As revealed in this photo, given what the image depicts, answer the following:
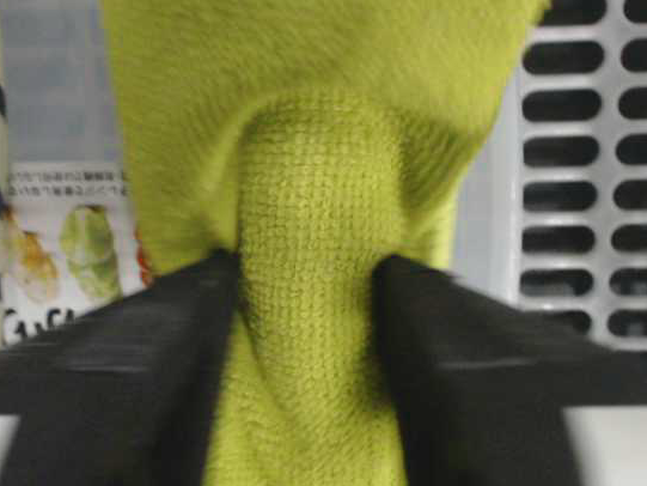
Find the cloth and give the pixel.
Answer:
(310,132)

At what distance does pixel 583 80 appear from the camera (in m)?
0.177

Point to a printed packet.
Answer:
(71,240)

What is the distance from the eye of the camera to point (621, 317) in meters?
0.200

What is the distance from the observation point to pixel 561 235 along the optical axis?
0.194 metres

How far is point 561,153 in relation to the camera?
0.187 metres

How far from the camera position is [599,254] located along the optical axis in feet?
0.627

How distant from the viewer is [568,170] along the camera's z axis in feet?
0.606
